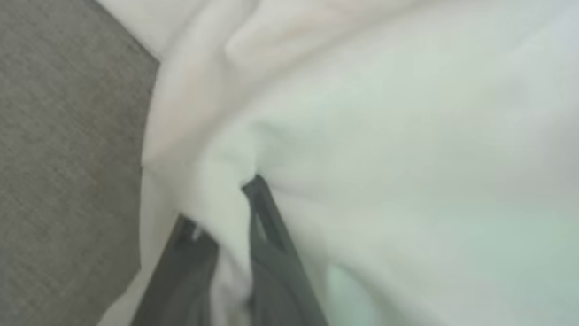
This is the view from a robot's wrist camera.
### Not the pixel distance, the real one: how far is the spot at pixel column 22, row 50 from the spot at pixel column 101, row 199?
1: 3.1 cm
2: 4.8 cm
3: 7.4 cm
2

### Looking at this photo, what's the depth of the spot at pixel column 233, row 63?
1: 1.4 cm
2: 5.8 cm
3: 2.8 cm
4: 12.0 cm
4

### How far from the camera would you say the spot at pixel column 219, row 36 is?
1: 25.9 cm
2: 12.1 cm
2

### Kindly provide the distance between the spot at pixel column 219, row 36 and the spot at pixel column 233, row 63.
0.9 cm

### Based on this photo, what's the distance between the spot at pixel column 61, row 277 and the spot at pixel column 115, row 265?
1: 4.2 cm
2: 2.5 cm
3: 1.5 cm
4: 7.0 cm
3

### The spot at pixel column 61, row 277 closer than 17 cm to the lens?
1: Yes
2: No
1

